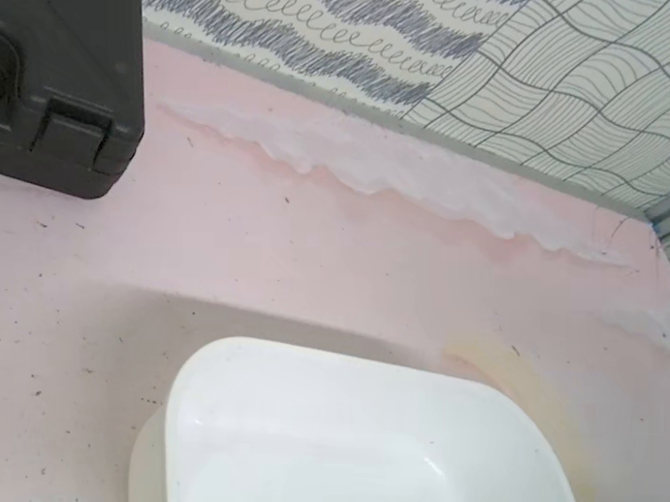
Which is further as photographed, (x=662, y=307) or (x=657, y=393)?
(x=662, y=307)

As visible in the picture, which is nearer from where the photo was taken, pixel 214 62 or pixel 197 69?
pixel 197 69

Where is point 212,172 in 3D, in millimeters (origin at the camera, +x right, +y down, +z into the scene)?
(-84, -50, 442)

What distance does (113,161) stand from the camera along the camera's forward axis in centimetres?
33.2

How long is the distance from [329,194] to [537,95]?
0.27 meters

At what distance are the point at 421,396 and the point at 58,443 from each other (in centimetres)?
19.8

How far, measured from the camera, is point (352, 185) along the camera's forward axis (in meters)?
0.54

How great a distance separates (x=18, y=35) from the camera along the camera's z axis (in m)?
0.30

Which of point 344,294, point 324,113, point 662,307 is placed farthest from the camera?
point 662,307

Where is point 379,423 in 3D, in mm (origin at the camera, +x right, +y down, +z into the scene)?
(21, 94, 401)

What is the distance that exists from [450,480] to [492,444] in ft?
0.12

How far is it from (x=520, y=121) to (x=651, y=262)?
209 mm

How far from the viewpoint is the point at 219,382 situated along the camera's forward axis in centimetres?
31.7

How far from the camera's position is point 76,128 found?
0.31 meters

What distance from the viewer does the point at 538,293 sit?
627mm

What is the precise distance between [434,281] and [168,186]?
0.742 feet

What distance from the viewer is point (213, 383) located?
1.032 feet

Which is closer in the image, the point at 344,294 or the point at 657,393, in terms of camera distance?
the point at 344,294

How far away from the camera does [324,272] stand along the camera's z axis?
0.46 metres

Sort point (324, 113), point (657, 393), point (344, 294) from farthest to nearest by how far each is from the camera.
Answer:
point (657, 393), point (324, 113), point (344, 294)

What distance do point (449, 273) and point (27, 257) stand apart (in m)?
0.34

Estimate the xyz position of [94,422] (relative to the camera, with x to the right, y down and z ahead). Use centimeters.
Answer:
(-11.5, 7.8, 29.7)

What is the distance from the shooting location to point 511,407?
1.315 feet
